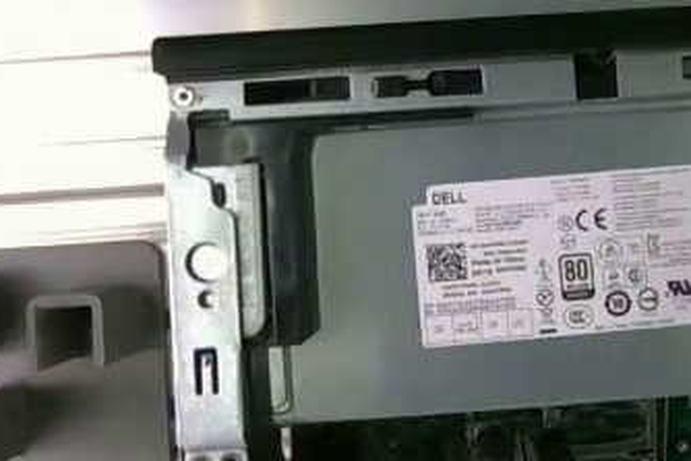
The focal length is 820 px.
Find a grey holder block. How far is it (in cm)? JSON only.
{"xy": [106, 327], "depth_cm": 32.7}
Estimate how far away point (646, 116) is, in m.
0.216
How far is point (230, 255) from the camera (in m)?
0.199
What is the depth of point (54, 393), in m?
0.360
